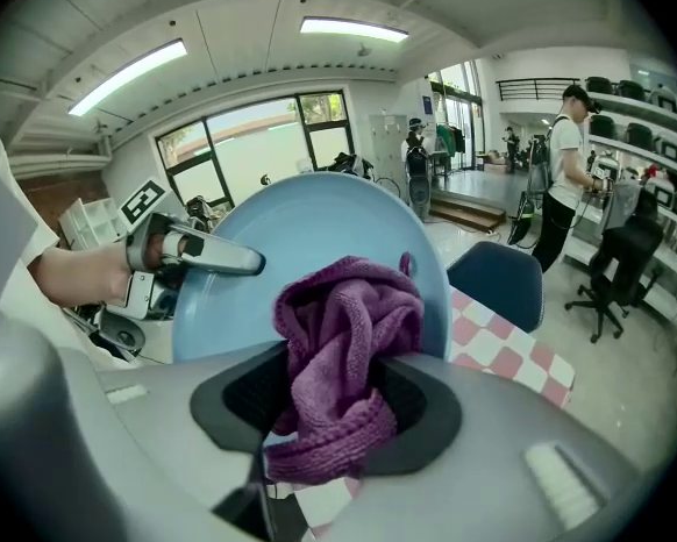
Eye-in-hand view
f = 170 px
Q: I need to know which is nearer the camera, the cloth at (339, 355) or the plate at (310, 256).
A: The cloth
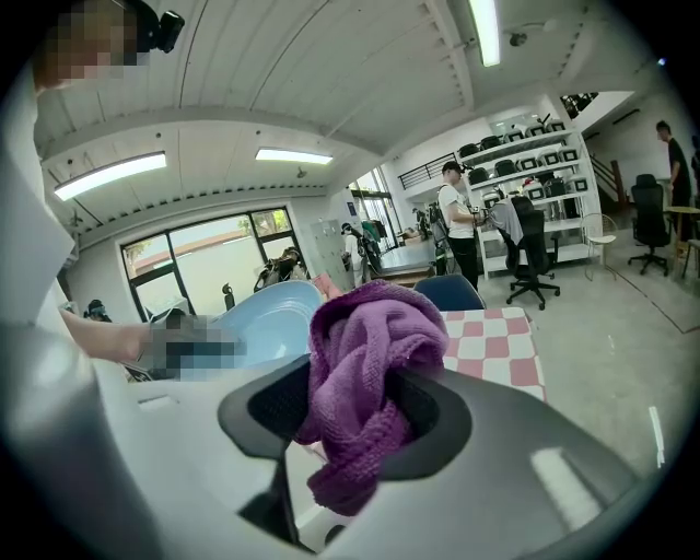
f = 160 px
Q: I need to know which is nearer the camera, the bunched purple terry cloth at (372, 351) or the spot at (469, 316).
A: The bunched purple terry cloth at (372, 351)
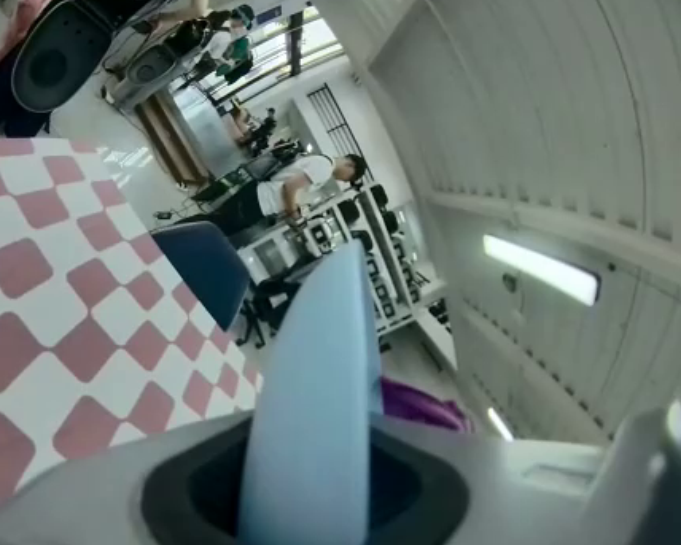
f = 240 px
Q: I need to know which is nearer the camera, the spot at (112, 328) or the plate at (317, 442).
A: The plate at (317, 442)
